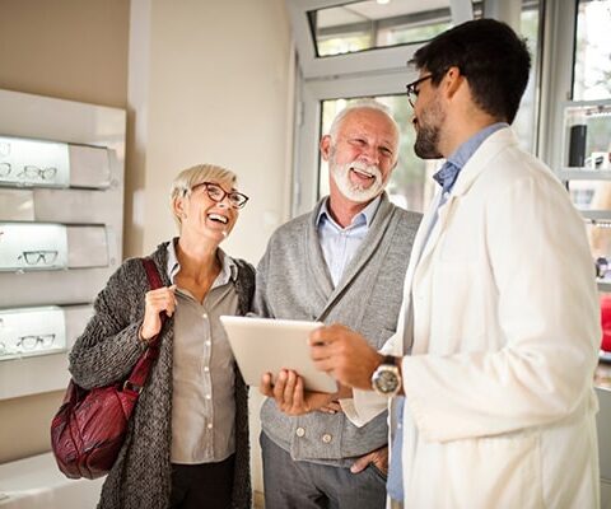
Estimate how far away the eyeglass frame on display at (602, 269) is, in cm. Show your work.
Edges: (602, 256), (602, 278)
Real size ≈ 8.2 cm
Size in pixels = 278 - 256 = 22 px
Focal length ≈ 660 px
Depth = focal length × real size / size in pixels = 660 × 8.2 / 22 = 246.0 cm
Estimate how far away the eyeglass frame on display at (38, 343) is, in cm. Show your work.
Edges: (16, 344), (55, 341)
Real size ≈ 13.5 cm
Size in pixels = √((55 - 16)² + (344 - 341)²) = 39 px
Depth = focal length × real size / size in pixels = 660 × 13.5 / 39 = 228.5 cm
